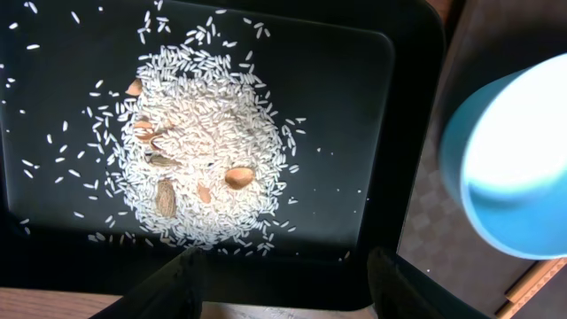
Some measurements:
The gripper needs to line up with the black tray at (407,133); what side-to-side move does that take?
right: 2.9 inches
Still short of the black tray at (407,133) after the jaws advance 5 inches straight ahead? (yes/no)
no
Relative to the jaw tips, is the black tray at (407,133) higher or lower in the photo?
higher
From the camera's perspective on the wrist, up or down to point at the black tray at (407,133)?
up
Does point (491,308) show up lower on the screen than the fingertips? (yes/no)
yes
